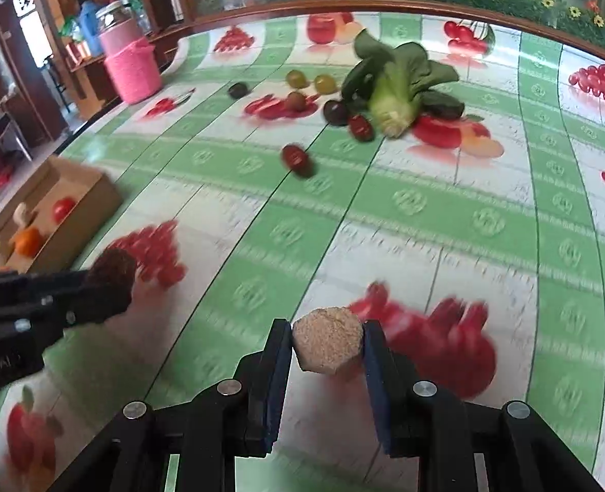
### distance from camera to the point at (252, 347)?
Looks like 16.2 centimeters.

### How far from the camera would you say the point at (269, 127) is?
Roughly 29.5 centimeters from the viewpoint.

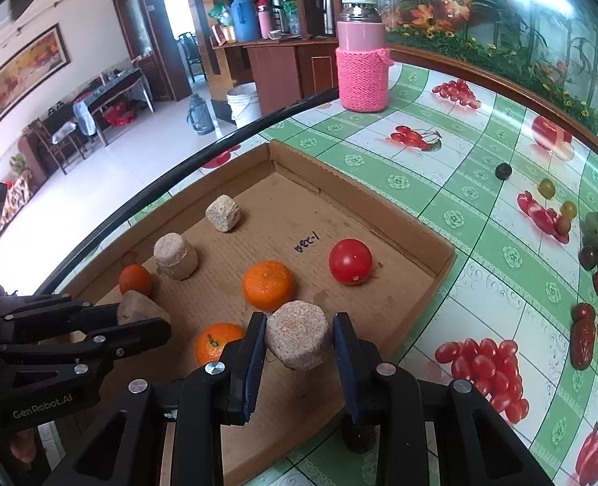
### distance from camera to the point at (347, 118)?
Looks like 34.0 centimeters.

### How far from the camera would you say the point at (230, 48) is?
Roughly 147.4 centimeters from the viewpoint.

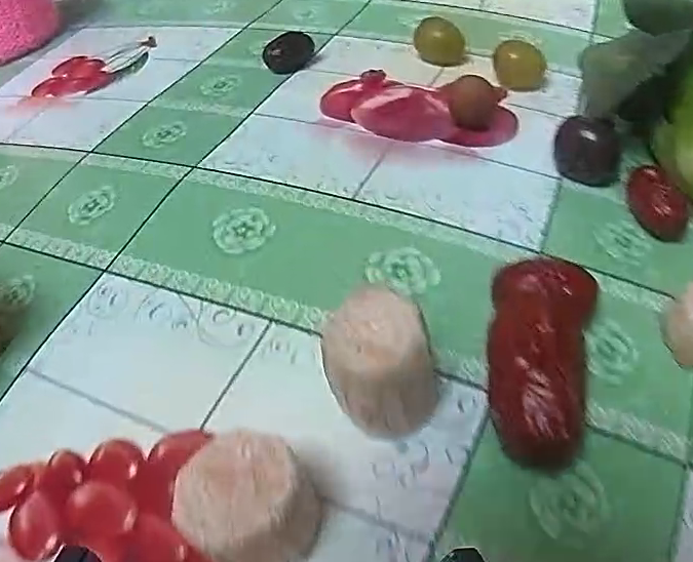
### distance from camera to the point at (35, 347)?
Looks like 18.4 centimeters.

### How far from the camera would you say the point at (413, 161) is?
Roughly 24.0 centimeters from the viewpoint.

